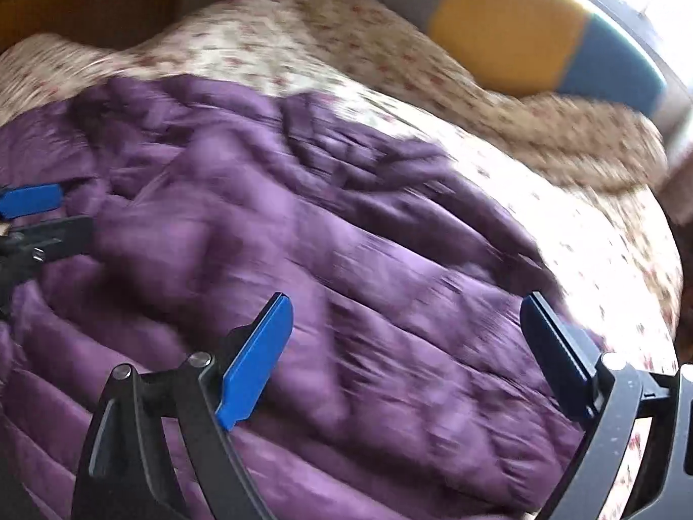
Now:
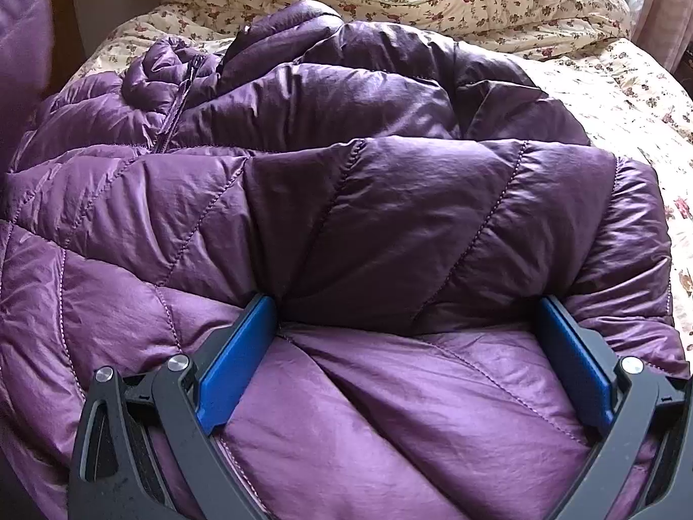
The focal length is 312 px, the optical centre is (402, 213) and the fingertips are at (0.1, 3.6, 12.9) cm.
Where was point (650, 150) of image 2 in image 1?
[610, 307]
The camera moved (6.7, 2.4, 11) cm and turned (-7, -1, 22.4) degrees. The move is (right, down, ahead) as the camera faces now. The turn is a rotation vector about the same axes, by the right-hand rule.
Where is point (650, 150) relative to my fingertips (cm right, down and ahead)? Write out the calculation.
Match in image 1: (610, 307)
Lens distortion: too large to triangulate
Estimated depth ≈ 20.3 cm
Right of the camera ≈ 21.5 cm
Down from the camera ≈ -5.5 cm
Offset = (right, down, depth) - fingertips = (21.5, -5.5, 20.3) - (0.1, 3.6, 12.9) = (21.4, -9.1, 7.4) cm
Between the fingers? no
